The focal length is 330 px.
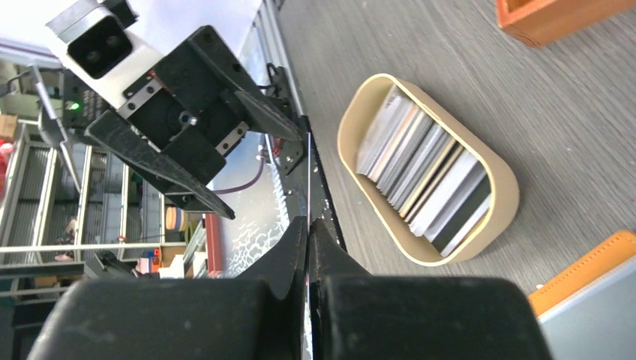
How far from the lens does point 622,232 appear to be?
0.18 m

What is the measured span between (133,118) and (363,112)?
0.22 metres

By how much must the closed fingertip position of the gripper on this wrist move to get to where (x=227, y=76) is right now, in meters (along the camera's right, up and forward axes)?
(-0.068, 0.106, 0.115)

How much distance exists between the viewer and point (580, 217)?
0.680 ft

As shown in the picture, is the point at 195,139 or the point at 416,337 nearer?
the point at 416,337

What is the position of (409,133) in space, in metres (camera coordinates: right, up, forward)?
(0.084, 0.045, 0.286)

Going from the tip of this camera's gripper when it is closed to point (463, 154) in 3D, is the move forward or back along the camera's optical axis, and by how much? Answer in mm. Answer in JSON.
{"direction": "forward", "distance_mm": 100}

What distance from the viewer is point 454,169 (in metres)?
0.25

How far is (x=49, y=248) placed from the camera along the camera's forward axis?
322.1cm

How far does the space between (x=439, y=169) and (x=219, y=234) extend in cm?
66.3

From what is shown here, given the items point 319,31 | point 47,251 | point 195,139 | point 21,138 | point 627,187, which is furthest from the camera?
point 21,138

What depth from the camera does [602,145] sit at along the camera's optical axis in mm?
201

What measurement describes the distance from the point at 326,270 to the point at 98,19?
23.8 cm

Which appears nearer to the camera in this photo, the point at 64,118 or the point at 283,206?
the point at 64,118

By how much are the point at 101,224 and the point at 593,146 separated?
4.12 m

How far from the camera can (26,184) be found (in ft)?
11.02

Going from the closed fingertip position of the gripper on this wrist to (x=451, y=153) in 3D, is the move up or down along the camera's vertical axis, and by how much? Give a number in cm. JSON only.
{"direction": "up", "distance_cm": 4.3}

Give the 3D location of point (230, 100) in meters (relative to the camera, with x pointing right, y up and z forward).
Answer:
(-0.077, 0.076, 0.298)

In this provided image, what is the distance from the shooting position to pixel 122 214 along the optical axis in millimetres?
3561

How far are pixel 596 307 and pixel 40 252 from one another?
4.23 meters

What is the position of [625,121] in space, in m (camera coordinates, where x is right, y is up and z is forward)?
(0.187, 0.037, 0.193)

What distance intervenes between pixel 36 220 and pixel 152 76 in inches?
160.88

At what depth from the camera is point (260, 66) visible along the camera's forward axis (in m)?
0.67

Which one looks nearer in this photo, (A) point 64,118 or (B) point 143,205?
(A) point 64,118

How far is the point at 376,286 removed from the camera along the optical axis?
33 mm

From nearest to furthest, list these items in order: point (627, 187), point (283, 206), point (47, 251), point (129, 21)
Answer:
1. point (627, 187)
2. point (129, 21)
3. point (283, 206)
4. point (47, 251)

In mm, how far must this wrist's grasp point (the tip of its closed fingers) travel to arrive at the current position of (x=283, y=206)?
400
